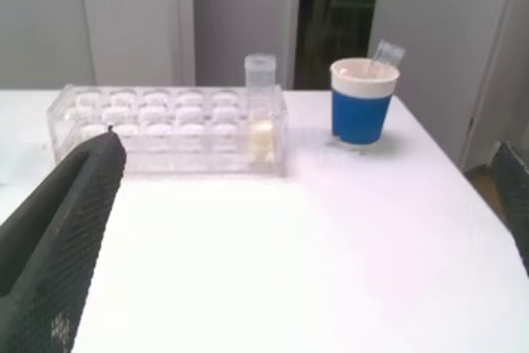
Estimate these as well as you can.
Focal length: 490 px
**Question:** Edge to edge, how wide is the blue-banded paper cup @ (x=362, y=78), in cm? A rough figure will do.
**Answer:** 6 cm

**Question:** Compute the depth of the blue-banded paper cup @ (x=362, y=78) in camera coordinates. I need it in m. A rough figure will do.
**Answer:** 0.57 m

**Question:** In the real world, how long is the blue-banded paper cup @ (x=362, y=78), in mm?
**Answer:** 102 mm

